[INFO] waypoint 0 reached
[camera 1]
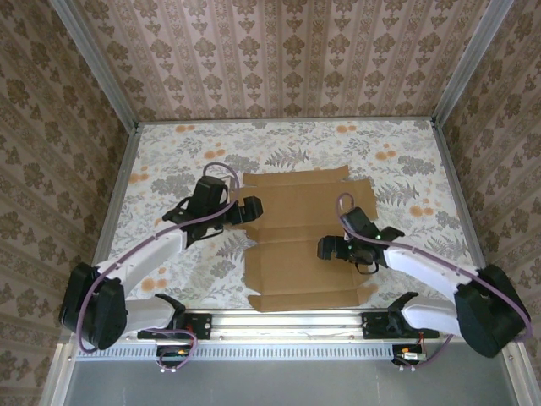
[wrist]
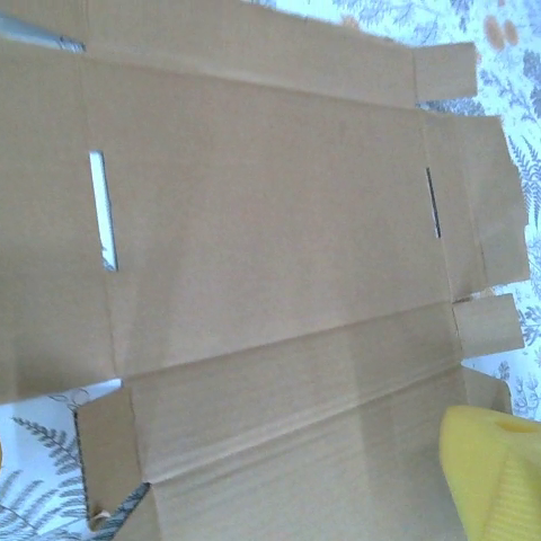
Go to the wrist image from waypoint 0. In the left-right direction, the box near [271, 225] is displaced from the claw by 36 mm right.
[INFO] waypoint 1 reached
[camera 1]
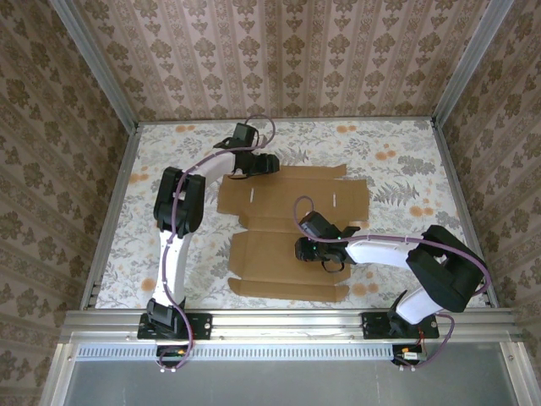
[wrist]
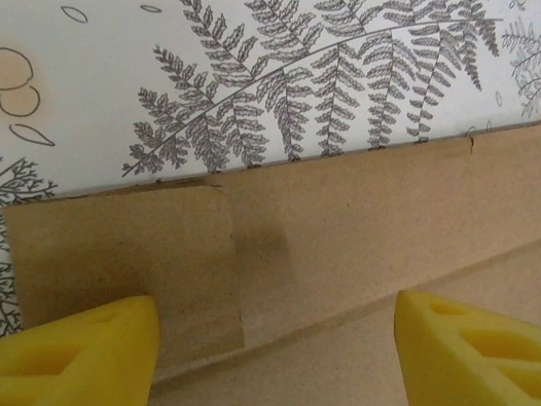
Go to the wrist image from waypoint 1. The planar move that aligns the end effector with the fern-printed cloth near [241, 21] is 9 mm left and 59 mm up.
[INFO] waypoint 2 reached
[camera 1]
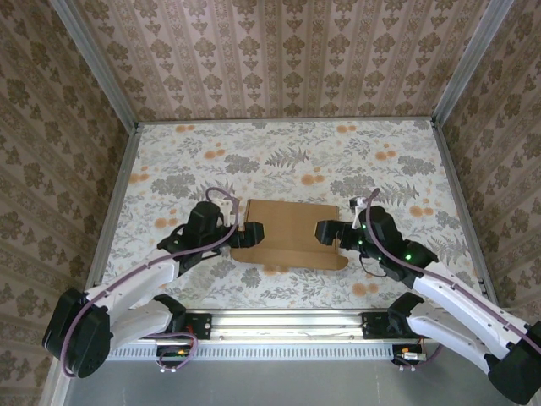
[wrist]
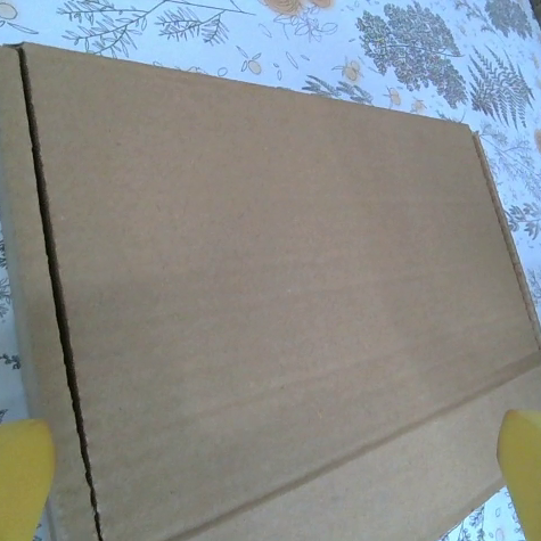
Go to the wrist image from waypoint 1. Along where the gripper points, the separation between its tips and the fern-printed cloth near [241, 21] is 52 mm.
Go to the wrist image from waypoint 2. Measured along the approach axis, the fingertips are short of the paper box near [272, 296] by 79 mm.
